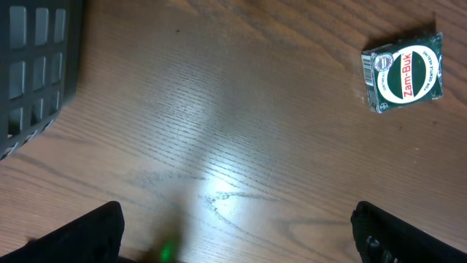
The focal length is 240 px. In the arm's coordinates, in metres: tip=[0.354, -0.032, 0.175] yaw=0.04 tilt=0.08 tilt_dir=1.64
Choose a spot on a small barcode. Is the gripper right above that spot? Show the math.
Small barcode: pixel (365, 58)
Spot straight below the gripper: (235, 101)
Offset right in the image ≈ 0.130 m
Offset up in the image ≈ 0.051 m
Image right, in the arm's axes = (cos(yaw), sin(yaw)) = (cos(0.04), sin(0.04)) = (0.999, 0.040)
Image up, in the arm's axes = (-sin(yaw), cos(yaw)) = (-0.040, 0.999)
Move = offset right × image right + offset up × image up = 0.130 × (0.999, 0.040) + 0.051 × (-0.040, 0.999) = (0.128, 0.056) m
Goal = tip + move = (0.354, -0.032) + (0.128, 0.056) = (0.482, 0.024) m
Length of the move = √(0.128² + 0.056²) = 0.140 m
Lined up (within 0.02 m)? 0.140 ≥ 0.02, so no
